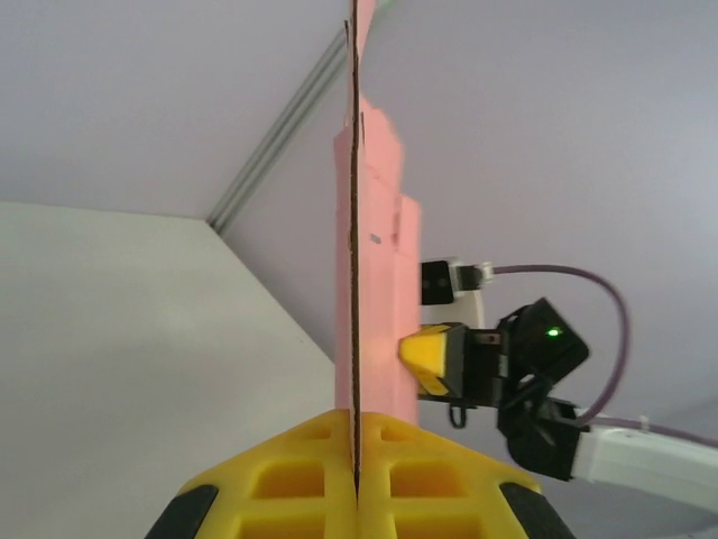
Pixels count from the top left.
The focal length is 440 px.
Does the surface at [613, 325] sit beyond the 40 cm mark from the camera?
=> Yes
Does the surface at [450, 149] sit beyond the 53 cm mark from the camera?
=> Yes
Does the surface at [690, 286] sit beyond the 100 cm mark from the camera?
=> No
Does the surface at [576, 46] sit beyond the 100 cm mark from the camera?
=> No
